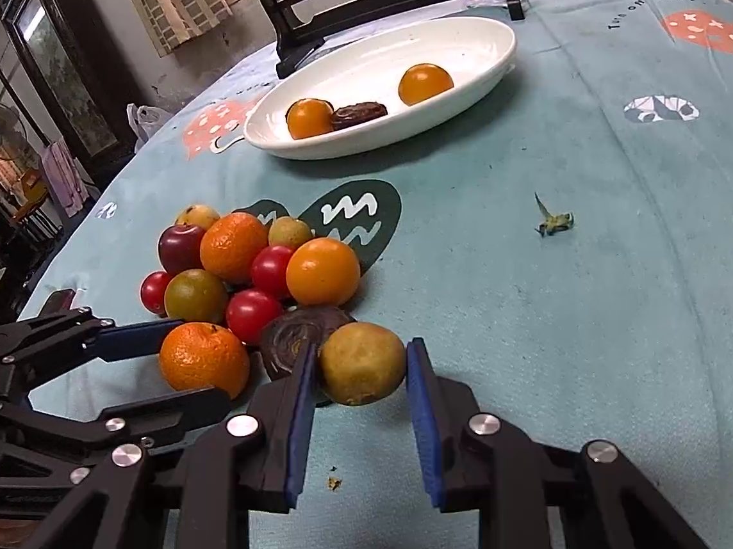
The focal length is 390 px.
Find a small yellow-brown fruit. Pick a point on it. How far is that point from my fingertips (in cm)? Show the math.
Where the fingertips would meet: pixel (368, 360), depth ≈ 12.9 cm
Small yellow-brown fruit: pixel (364, 370), depth ≈ 11.0 cm
Ahead = object depth - fingertip depth = 11.0 - 12.9 = -1.9 cm
Right of the fingertips ≈ -0.1 cm
Down from the fingertips ≈ -0.3 cm
Straight-line distance = √(ahead² + right² + down²) = √((-1.9)² + (-0.1)² + (-0.3)²) = 1.9 cm
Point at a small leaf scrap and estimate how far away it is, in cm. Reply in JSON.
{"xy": [553, 221], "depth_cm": 16.9}
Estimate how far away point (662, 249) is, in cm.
13.4
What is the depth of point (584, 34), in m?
0.283
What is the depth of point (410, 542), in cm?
10.3
